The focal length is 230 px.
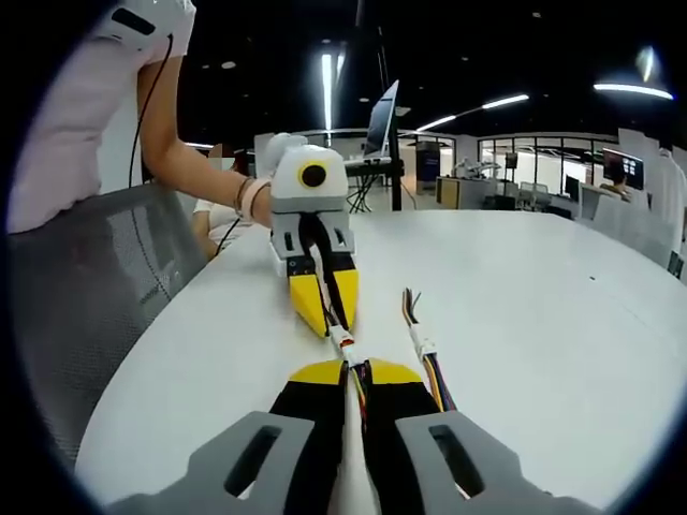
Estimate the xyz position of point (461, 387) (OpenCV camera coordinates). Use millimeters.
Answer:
(69, 80, 114)

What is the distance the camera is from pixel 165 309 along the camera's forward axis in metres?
0.20

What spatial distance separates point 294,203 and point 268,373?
0.15 meters

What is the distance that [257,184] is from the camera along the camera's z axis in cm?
25.9

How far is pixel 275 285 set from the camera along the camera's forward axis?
0.838ft

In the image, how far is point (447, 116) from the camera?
472.5 cm

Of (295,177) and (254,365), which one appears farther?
(295,177)

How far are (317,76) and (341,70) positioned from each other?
18.14 inches

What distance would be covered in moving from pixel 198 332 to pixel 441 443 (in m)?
0.21

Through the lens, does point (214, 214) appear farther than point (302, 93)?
No

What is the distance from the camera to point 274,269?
29.7 centimetres

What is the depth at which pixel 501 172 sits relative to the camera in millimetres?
4514

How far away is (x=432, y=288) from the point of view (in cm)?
23.3

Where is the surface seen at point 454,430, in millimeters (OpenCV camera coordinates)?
(29, 49, 46)

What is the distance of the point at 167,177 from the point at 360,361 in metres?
0.37

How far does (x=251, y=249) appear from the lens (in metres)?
0.38

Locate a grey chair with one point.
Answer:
(91, 290)
